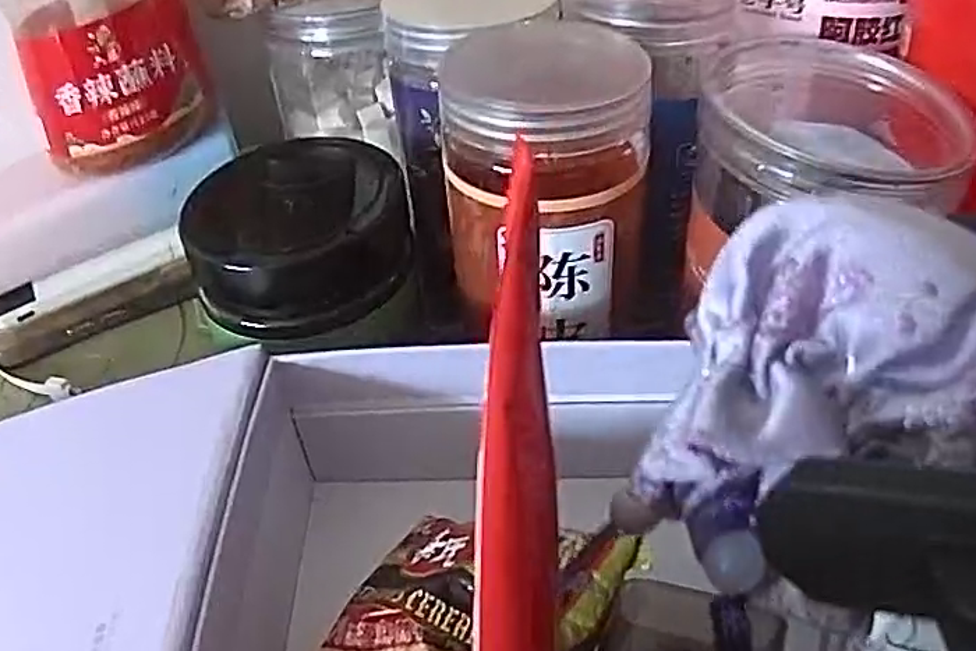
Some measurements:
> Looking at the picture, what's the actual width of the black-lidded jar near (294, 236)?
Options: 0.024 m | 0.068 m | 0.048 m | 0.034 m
0.068 m
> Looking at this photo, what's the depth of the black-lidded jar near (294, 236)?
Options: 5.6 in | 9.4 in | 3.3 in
9.4 in
